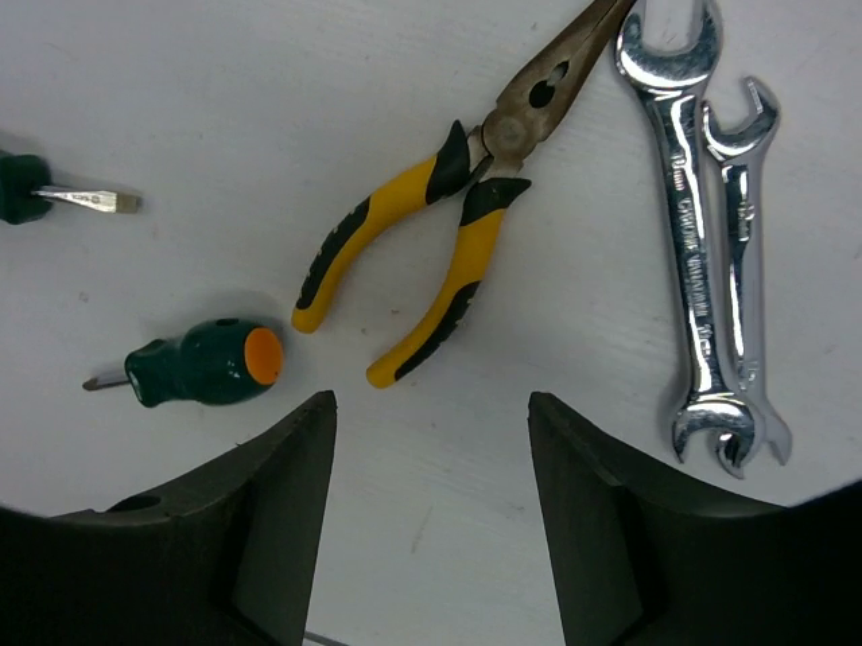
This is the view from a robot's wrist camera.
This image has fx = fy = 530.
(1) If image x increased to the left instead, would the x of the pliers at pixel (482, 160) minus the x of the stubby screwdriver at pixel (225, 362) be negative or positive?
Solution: negative
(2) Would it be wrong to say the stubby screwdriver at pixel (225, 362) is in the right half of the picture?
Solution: yes
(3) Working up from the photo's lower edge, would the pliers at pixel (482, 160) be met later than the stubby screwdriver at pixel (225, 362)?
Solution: yes
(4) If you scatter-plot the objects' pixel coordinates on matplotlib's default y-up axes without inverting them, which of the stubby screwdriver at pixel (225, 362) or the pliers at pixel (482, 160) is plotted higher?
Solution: the stubby screwdriver
